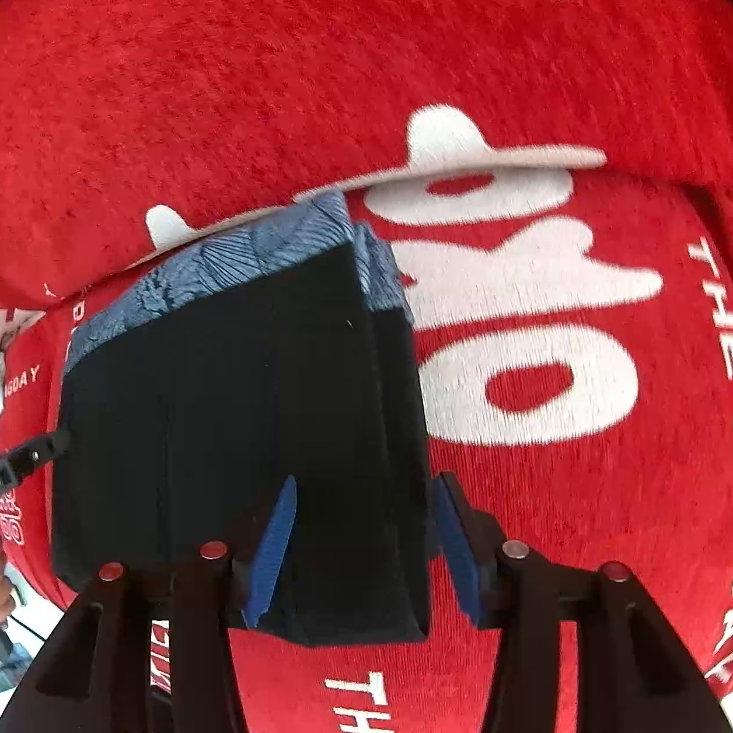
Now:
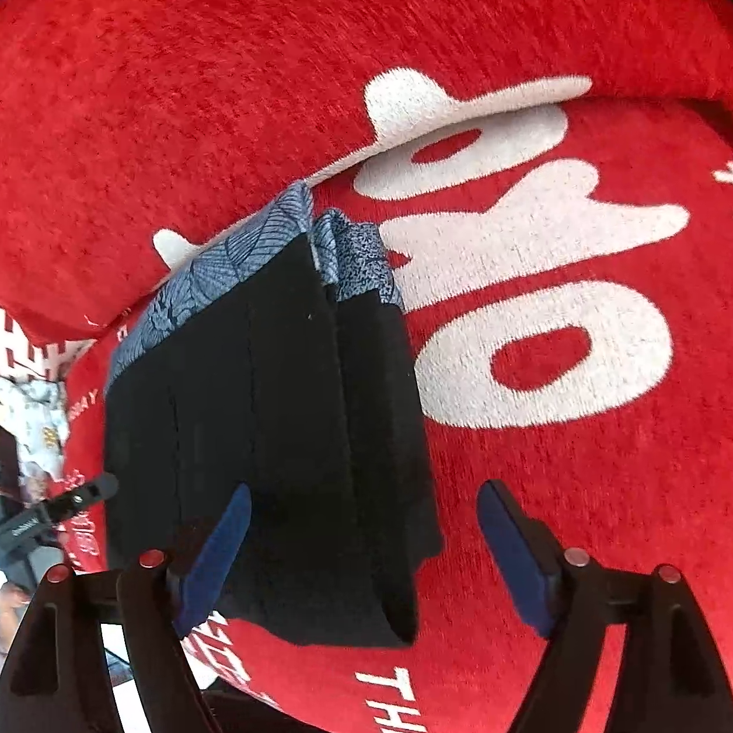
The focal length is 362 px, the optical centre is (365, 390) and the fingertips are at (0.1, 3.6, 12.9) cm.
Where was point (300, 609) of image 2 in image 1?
[326, 605]
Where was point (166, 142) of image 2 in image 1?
[195, 116]
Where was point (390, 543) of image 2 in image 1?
[410, 542]
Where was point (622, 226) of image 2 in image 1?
[608, 283]
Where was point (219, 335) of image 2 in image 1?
[231, 324]
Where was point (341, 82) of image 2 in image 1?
[392, 104]
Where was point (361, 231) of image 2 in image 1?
[384, 249]
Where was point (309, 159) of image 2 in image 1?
[337, 167]
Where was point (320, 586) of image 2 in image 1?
[349, 583]
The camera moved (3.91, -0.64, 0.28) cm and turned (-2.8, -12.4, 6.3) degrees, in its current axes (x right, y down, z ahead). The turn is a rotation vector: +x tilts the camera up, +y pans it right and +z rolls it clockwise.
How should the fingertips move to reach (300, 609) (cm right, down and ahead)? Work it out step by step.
Match in image 1: (326, 605)
Lens distortion: large, but it mostly cancels out here
With the camera's turn undone = (326, 605) rotated by (2.8, 12.4, -6.3) degrees = (427, 582)
Disparity in x = 427 - 300 = 127 px
Pixels from centre = 427 - 365 = 62 px
Depth = (focal length * move right - pixels from centre * move ahead) / disparity = (362 * 3.91 - 62 * 0.28) / 127 = (1415.42 - 17.36) / 127 = 1398.06 / 127 = 11.0 cm
Right of the camera: about -2.3 cm
Down from the camera: about 7.8 cm
Offset = (right, down, depth) - fingertips = (-2.3, 7.8, 11.0) - (0.1, 3.6, 12.9) = (-2.4, 4.2, -1.9) cm
If I closed now, would that point be between the fingertips? no
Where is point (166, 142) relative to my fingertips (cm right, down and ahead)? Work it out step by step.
Match in image 1: (195, 116)
Lens distortion: too large to triangulate
Estimated depth: about 15.6 cm
Right of the camera: about -12.1 cm
Down from the camera: about -15.1 cm
Offset = (right, down, depth) - fingertips = (-12.1, -15.1, 15.6) - (0.1, 3.6, 12.9) = (-12.2, -18.7, 2.7) cm
If I closed now, would that point be between the fingertips? no
